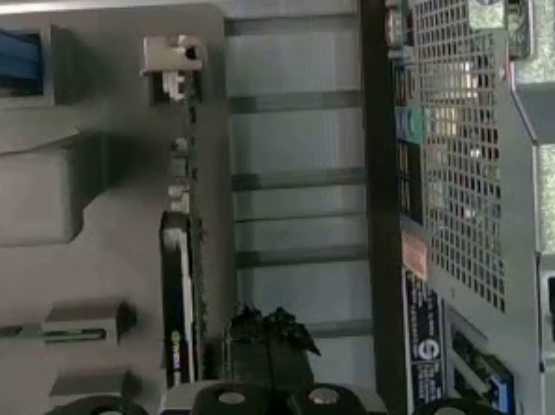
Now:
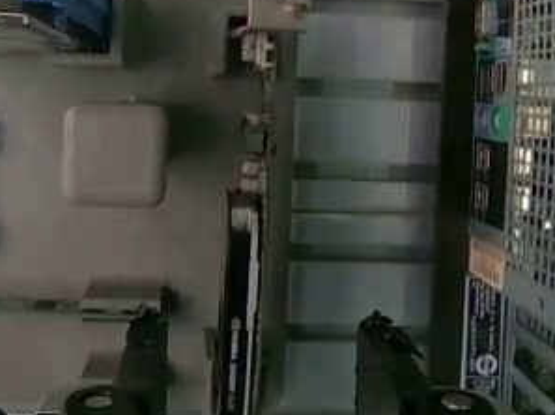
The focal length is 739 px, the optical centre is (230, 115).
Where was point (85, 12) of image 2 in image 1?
[6, 64]
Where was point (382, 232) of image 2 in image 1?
[323, 233]
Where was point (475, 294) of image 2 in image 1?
[411, 285]
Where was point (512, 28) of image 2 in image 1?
[414, 37]
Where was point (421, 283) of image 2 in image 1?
[362, 278]
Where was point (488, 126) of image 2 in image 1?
[405, 128]
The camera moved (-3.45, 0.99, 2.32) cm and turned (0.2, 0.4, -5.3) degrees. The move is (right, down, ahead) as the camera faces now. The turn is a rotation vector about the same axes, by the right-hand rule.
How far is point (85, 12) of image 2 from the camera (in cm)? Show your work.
In image 1: (6, 64)
Lens distortion: small
With the camera's turn undone = (6, 64) rotated by (-0.2, -0.4, 5.3) degrees = (6, 46)
Shift in x = 6 − 85 = -79 px
Pixels from centre = 6 − 230 = -224 px
Depth = (focal length × move right − pixels from centre × move ahead) / shift = (739 × (-3.45) − (-224) × 2.32) / (-79) = (-2549.55 − (-519.68)) / (-79) = -2029.87 / (-79) = 25.7 cm
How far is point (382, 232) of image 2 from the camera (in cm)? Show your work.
In image 1: (323, 233)
Lens distortion: small
With the camera's turn undone = (323, 233) rotated by (-0.2, -0.4, 5.3) degrees = (306, 243)
Shift in x = 306 − 382 = -76 px
Pixels from centre = 306 − 230 = 76 px
Depth = (focal length × move right − pixels from centre × move ahead) / shift = (739 × (-3.45) − 76 × 2.32) / (-76) = (-2549.55 − 176.32) / (-76) = -2725.87 / (-76) = 35.9 cm
